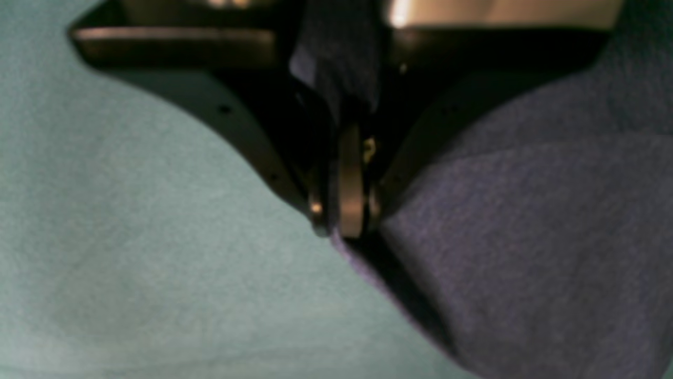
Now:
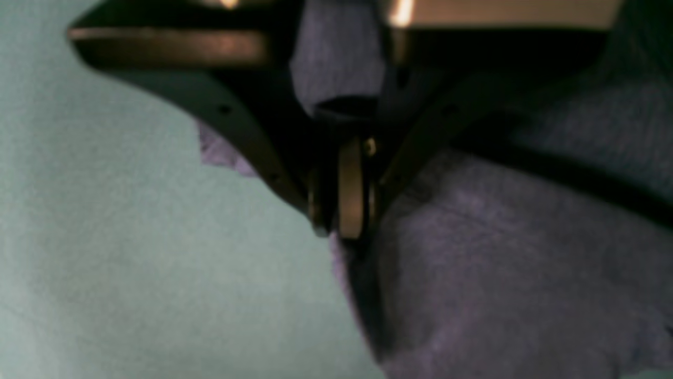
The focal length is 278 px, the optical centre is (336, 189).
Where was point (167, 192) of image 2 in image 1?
[127, 105]
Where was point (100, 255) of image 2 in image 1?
[78, 246]
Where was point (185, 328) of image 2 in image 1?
[232, 307]
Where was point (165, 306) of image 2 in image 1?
[193, 284]
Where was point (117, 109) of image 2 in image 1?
[33, 18]
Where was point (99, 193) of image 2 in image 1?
[44, 152]
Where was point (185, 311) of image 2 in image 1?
[223, 281]
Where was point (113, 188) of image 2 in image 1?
[58, 134]
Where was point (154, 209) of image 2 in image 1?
[120, 141]
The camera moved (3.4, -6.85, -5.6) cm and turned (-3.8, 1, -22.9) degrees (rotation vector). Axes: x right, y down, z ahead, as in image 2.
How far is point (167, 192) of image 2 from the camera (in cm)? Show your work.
In image 1: (127, 105)
Lens distortion: small
Without the rotation = (127, 105) rotated by (3.8, -1, 22.9) degrees = (168, 4)
Shift in y = 4 - 192 = -188 px
Pixels from centre = 4 - 189 = -185 px
Depth = (focal length · move down - pixels from centre · move ahead) / shift = (278 · (-6.85) - (-185) · (-5.6)) / (-188) = (-1904.3 - 1036) / (-188) = -2940.3 / (-188) = 15.6 cm
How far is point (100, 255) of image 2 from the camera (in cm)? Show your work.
In image 1: (78, 246)
Lens distortion: small
Without the rotation = (78, 246) rotated by (3.8, -1, 22.9) degrees = (70, 121)
Shift in y = 121 - 255 = -134 px
Pixels from centre = 121 - 189 = -68 px
Depth = (focal length · move down - pixels from centre · move ahead) / shift = (278 · (-6.85) - (-68) · (-5.6)) / (-134) = (-1904.3 - 380.8) / (-134) = -2285.1 / (-134) = 17.1 cm
